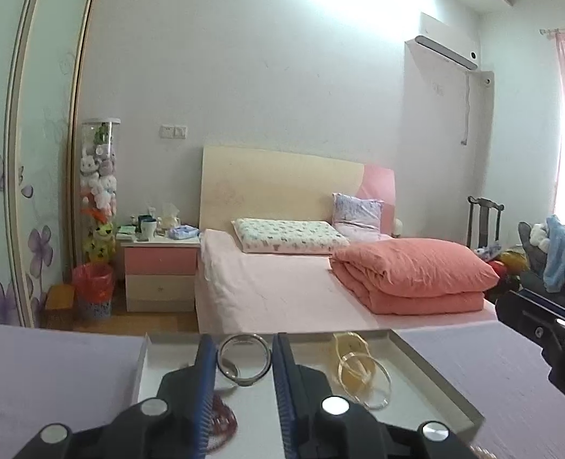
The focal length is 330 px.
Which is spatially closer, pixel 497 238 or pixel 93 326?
pixel 93 326

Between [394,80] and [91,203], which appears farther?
[394,80]

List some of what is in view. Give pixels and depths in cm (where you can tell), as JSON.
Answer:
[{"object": "silver bangle", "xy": [244, 362]}, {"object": "bed", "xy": [273, 284], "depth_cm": 143.9}]

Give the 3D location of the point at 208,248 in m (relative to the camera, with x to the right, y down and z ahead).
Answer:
(-0.412, 0.104, 1.814)

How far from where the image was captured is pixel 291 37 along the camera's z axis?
2.126 meters

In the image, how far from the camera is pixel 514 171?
2.463m

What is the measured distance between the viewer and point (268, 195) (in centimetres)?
223.5

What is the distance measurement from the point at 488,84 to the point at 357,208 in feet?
6.933

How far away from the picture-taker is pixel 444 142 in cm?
270.6

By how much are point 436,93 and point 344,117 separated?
1028 millimetres

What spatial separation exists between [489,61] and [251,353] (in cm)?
365.5

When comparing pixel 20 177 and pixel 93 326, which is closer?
pixel 20 177

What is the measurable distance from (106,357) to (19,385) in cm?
11.2

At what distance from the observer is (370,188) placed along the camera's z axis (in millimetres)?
2458

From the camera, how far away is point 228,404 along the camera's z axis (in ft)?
0.948

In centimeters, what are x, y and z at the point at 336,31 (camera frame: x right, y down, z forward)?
(44.8, -152.4, 220.8)

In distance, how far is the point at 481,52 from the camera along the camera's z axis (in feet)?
8.746

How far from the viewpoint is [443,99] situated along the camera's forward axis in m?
2.623
